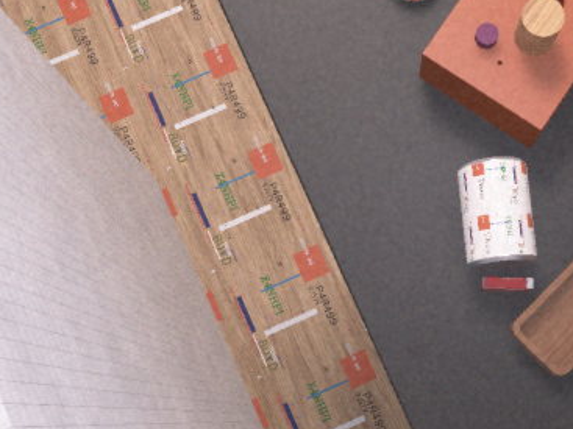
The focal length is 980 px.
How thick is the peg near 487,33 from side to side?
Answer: around 0.9 in
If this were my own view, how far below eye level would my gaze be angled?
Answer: around 77 deg
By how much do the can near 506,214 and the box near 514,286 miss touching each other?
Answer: around 0.4 in
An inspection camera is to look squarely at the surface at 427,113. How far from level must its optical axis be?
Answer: around 90 deg
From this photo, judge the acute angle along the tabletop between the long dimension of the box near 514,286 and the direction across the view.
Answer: around 2 deg
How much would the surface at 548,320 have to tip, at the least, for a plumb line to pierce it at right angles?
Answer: around 0 deg
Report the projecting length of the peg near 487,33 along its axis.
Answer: around 0.5 in
